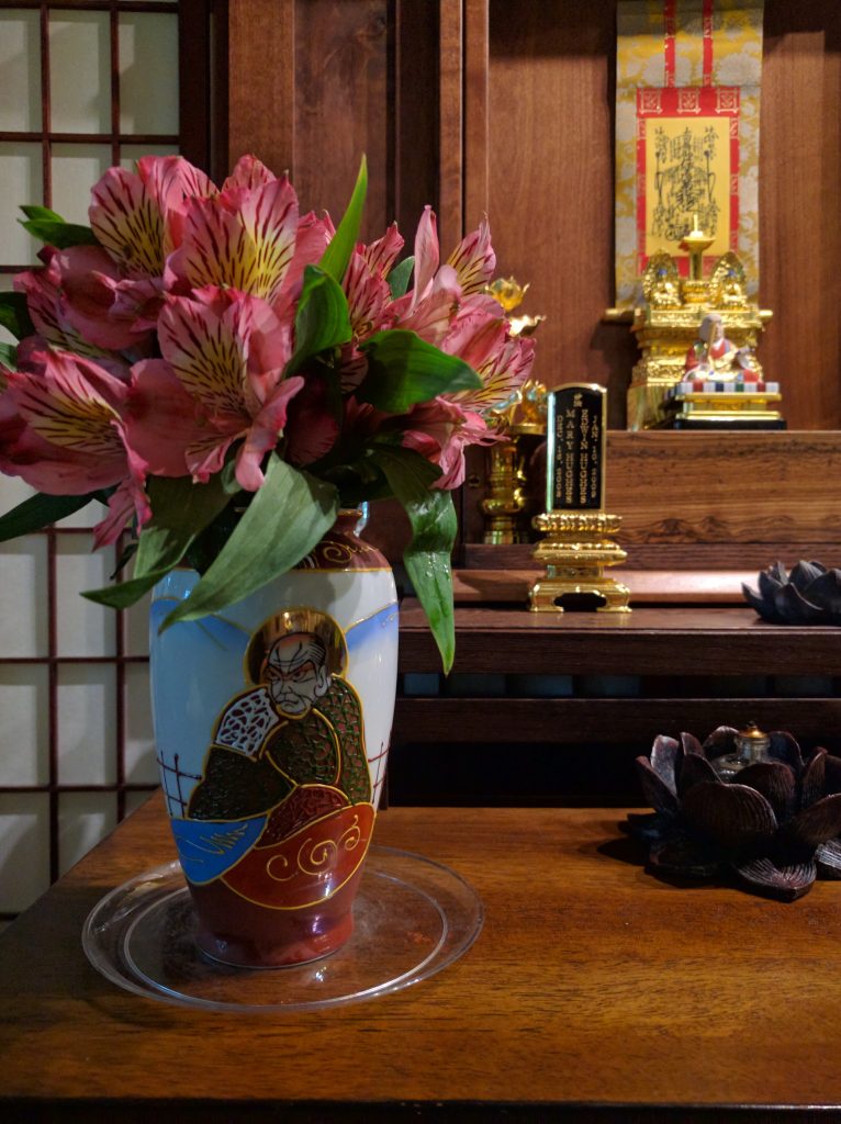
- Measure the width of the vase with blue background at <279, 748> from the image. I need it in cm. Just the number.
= 11
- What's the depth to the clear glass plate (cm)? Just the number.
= 67
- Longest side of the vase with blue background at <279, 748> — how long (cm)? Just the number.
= 21
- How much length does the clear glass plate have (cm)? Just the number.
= 19
